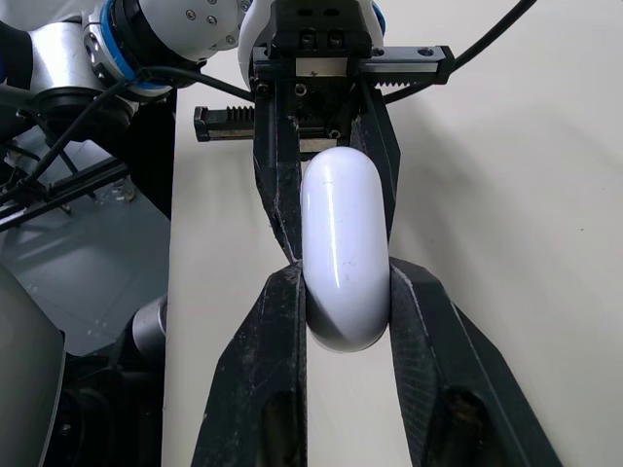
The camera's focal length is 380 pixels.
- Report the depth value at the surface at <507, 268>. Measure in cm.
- Roughly 20.9 centimeters.
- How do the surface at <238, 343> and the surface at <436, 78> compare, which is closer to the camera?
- The surface at <238, 343>.
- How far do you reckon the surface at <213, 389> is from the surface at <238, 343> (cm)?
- Roughly 0.9 centimeters.
